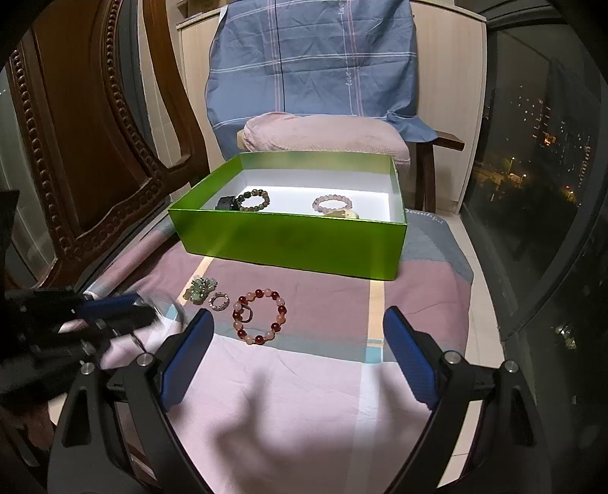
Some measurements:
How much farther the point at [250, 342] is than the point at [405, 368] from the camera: 11 cm.
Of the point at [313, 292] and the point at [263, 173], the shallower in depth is the point at [313, 292].
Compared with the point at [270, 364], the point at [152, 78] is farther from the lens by 60 cm.
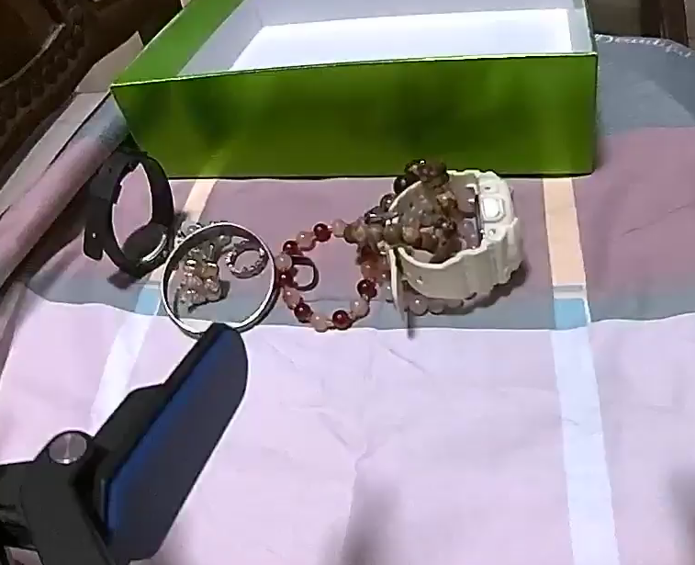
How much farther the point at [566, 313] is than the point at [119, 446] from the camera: 14 cm.
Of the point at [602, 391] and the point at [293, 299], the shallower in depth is the point at [602, 391].
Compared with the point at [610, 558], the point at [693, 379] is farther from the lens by 3 cm.
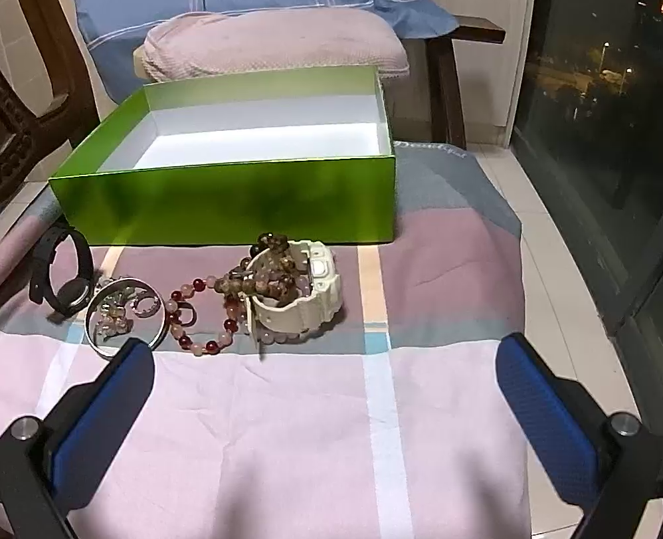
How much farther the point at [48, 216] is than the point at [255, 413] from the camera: 9 cm.
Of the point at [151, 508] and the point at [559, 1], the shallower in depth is the point at [151, 508].
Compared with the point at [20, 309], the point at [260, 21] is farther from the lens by 31 cm.
